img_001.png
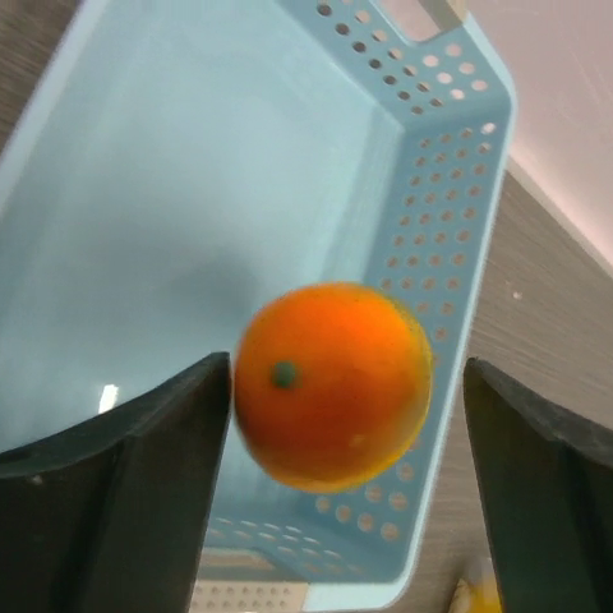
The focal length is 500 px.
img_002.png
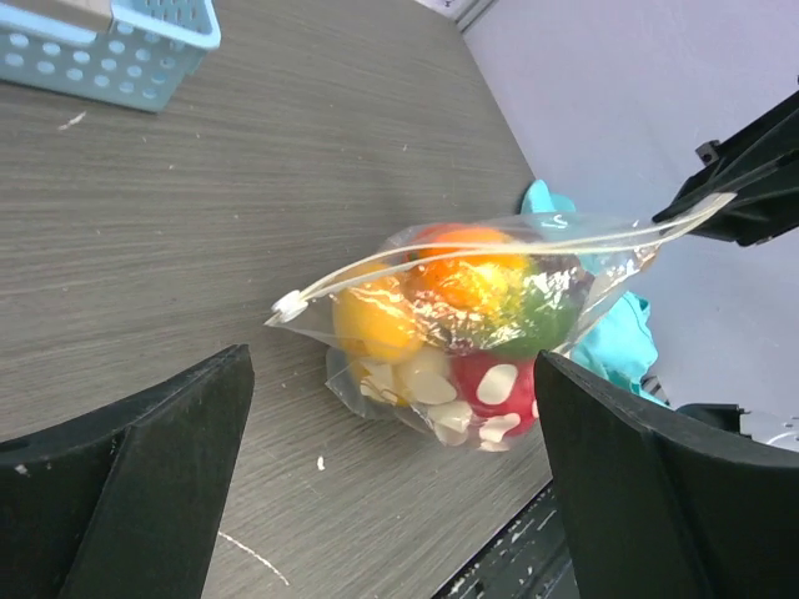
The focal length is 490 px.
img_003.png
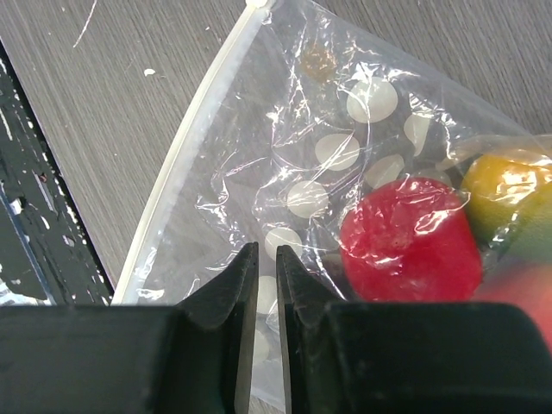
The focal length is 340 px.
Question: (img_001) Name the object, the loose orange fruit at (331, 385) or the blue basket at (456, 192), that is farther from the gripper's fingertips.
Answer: the blue basket

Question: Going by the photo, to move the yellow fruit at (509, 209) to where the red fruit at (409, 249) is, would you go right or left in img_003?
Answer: left

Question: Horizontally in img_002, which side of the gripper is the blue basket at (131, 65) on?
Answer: left

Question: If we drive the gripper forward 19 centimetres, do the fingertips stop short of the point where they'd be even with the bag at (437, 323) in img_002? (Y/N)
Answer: N

